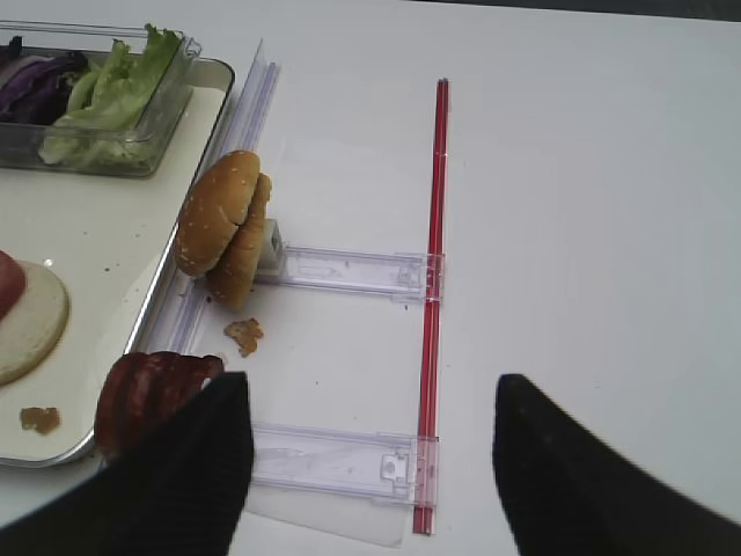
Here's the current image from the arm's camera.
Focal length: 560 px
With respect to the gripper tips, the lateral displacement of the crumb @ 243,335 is 3.3 in left.
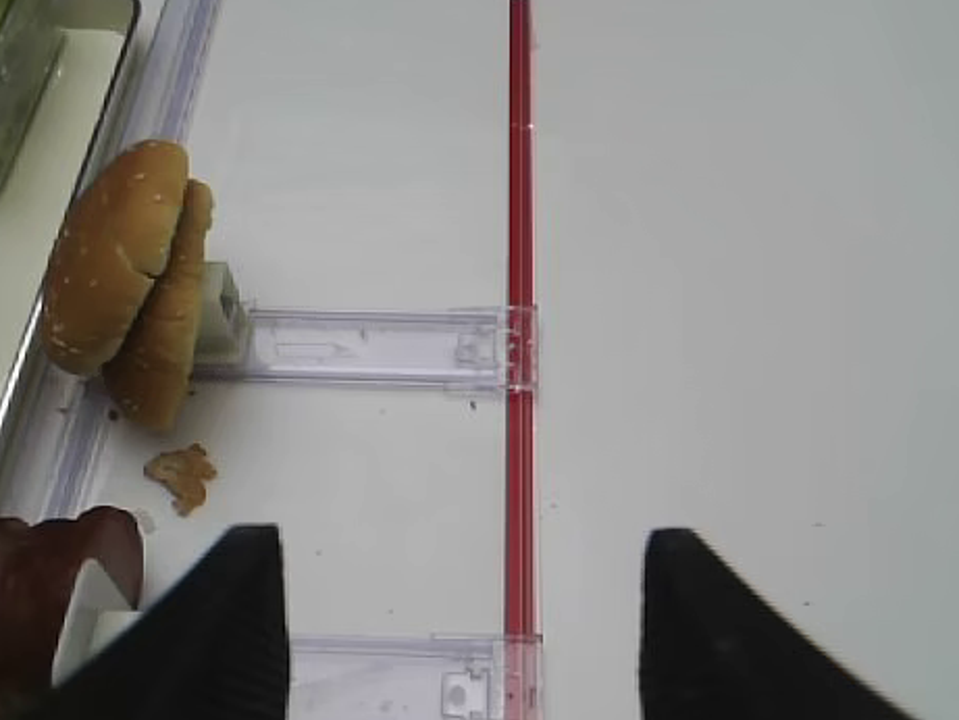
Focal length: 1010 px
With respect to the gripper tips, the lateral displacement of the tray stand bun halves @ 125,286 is 4.1 in left.
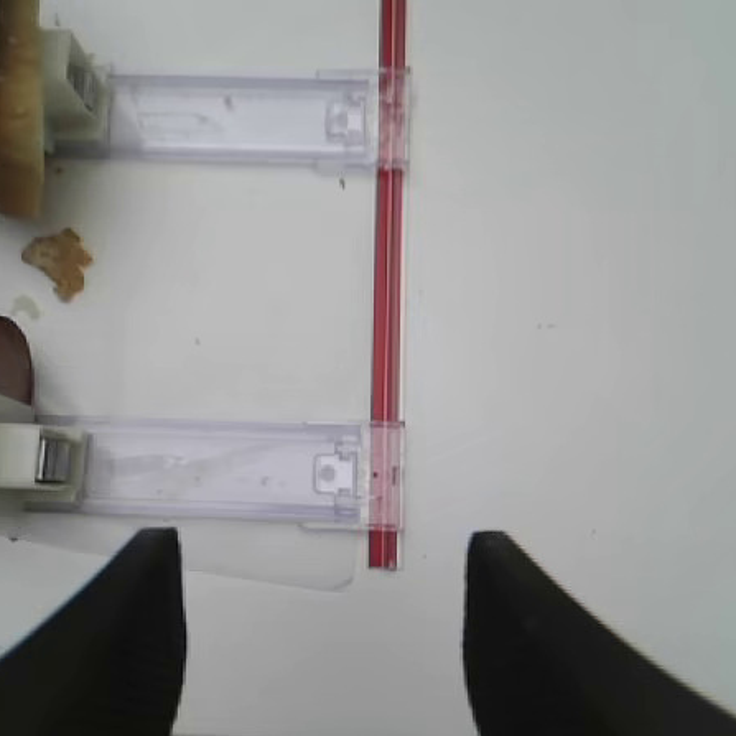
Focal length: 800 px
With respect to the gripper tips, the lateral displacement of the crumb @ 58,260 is 3.9 in left.
